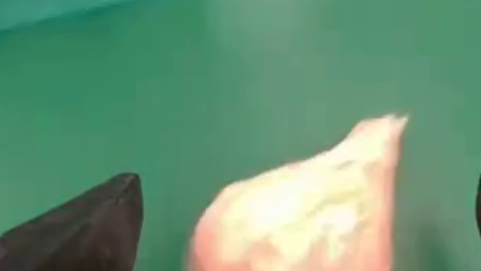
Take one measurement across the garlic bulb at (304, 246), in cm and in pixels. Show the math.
True size ≈ 4.4 cm
Edges: (194, 236), (391, 254)
Size in pixels = √((391 - 194)² + (254 - 236)²) = 198 px
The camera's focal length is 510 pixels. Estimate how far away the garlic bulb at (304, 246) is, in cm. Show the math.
Depth = focal length · true size / size in pixels = 510 · 4.4 / 198 = 11.3 cm
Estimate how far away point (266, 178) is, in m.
0.118
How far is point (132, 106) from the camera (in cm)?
15.7
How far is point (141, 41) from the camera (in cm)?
16.7
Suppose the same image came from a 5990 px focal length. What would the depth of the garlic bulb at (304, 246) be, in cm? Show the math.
Depth = focal length · true size / size in pixels = 5990 · 4.4 / 198 = 133.1 cm
